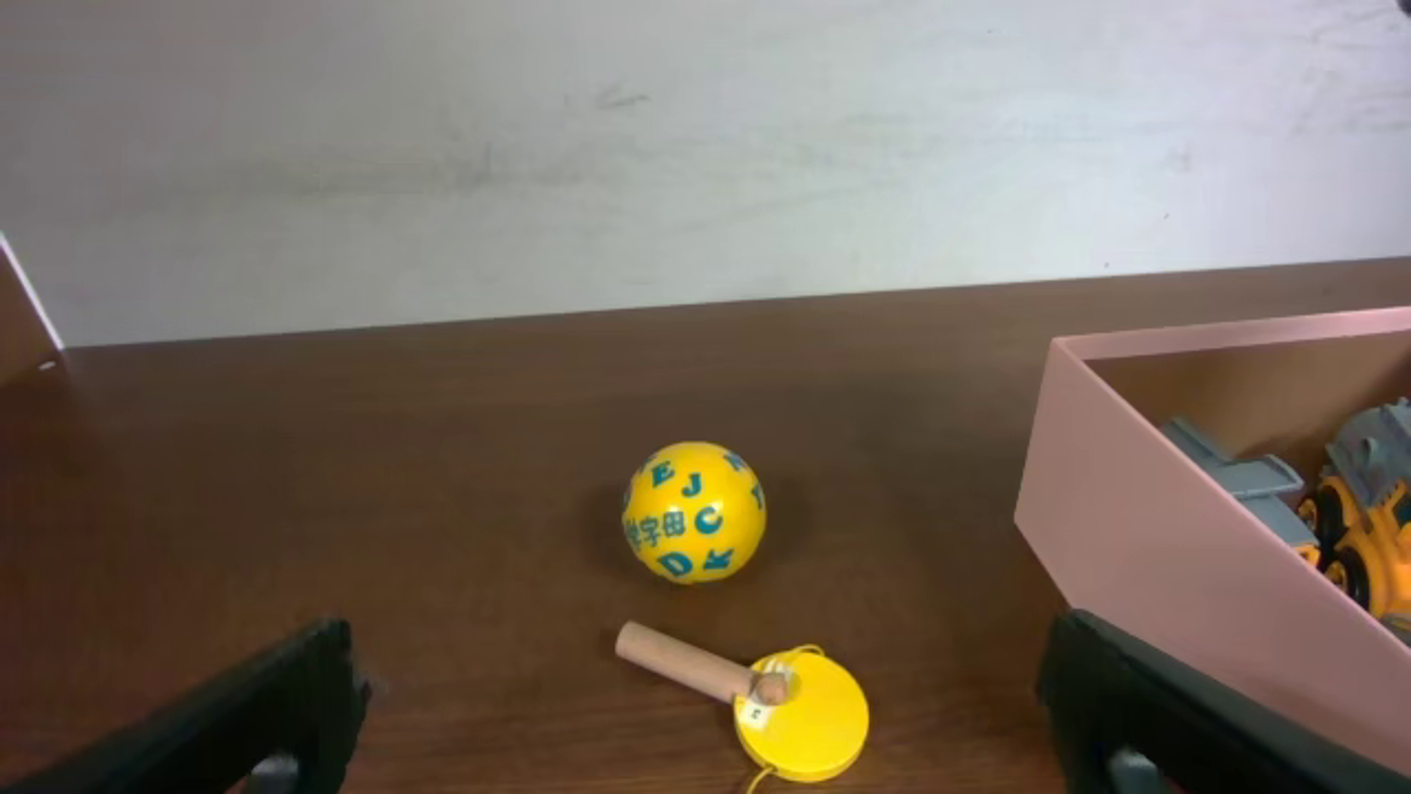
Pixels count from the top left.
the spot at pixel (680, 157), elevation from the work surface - 12.4 centimetres
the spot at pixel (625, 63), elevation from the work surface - 19.4 centimetres
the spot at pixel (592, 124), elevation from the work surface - 15.3 centimetres
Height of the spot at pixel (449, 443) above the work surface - 0.0 centimetres
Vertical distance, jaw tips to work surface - 17.0 centimetres
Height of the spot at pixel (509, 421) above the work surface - 0.0 centimetres
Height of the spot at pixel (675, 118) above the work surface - 15.3 centimetres
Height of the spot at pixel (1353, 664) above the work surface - 9.0 centimetres
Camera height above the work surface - 24.7 centimetres
